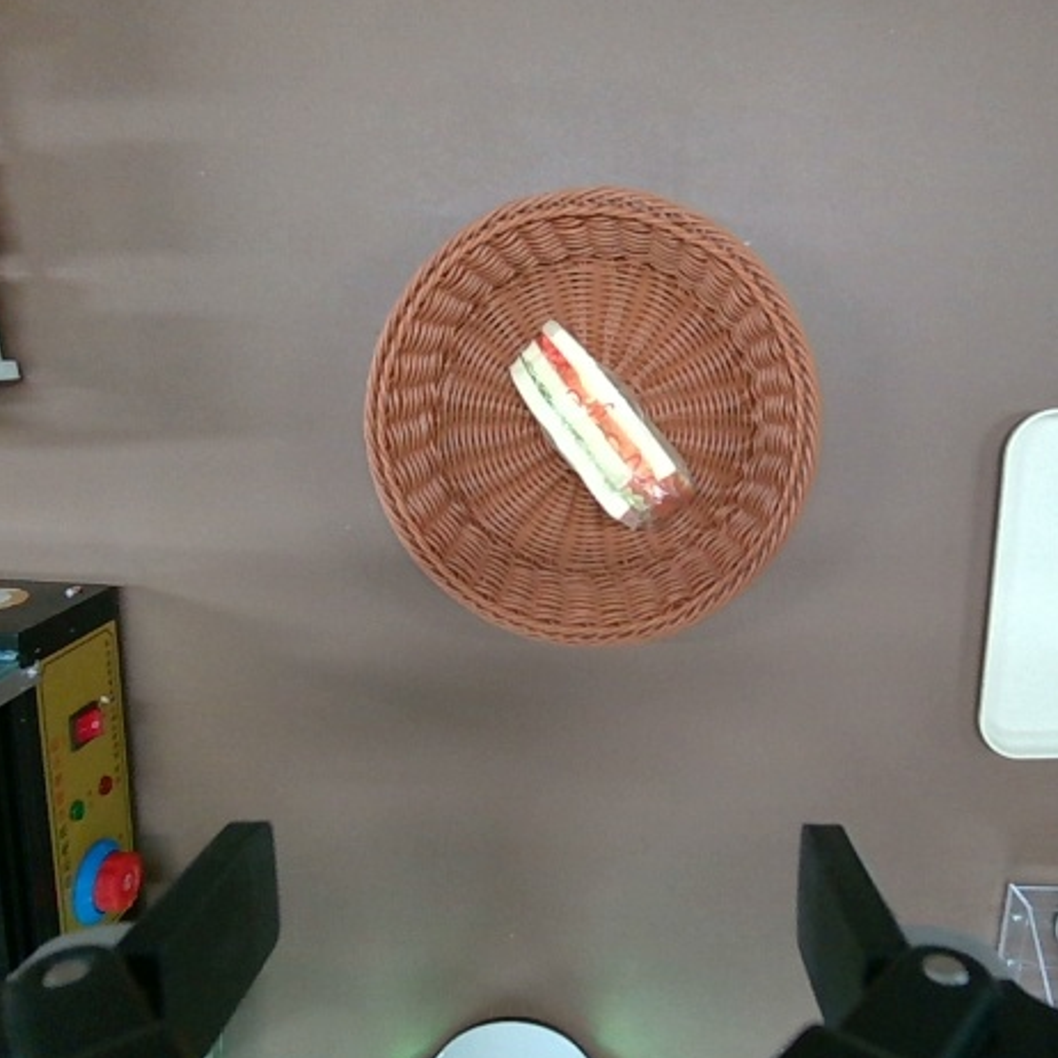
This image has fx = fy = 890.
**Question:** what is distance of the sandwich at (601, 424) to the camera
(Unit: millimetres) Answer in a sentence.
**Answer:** Relative to the camera, the sandwich at (601, 424) sits at a depth of 524 millimetres.

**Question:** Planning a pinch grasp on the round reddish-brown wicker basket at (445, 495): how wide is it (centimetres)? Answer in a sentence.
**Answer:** The physical width of the round reddish-brown wicker basket at (445, 495) comes out to 28.9 centimetres.

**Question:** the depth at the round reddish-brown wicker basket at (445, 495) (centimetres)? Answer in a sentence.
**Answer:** The distance from the camera to the round reddish-brown wicker basket at (445, 495) is 61.4 centimetres.

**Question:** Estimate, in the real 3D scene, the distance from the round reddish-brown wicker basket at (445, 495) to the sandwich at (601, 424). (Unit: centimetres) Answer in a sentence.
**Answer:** The distance from the round reddish-brown wicker basket at (445, 495) to the sandwich at (601, 424) is 14.6 centimetres.

